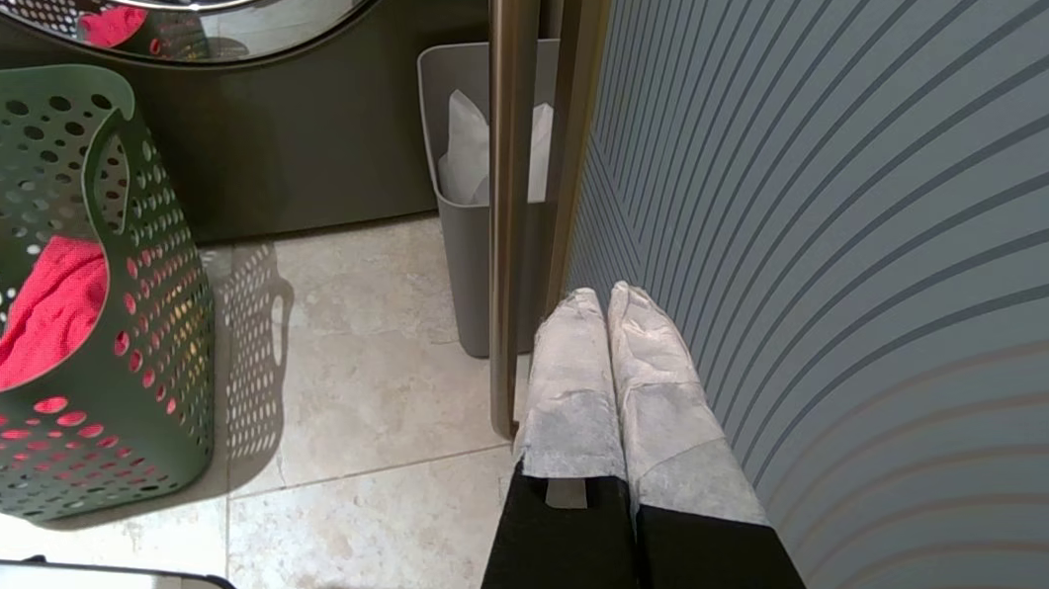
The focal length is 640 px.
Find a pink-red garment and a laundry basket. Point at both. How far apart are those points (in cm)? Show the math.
Pink-red garment: at (112, 26), depth ~ 63.4 cm
Laundry basket: at (86, 441), depth ~ 54.8 cm
Offset in the image plane ~ 40.3 cm
Depth offset = 63.4 - 54.8 = 8.6 cm
Distance = sqrt(offset in the image plane**2 + depth offset**2) = sqrt(40.3**2 + 8.6**2) = 41.2 cm
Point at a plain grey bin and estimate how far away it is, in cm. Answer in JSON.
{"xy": [451, 65], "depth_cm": 72.8}
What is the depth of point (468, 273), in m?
0.682
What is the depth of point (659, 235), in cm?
35.4
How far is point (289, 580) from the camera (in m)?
0.680
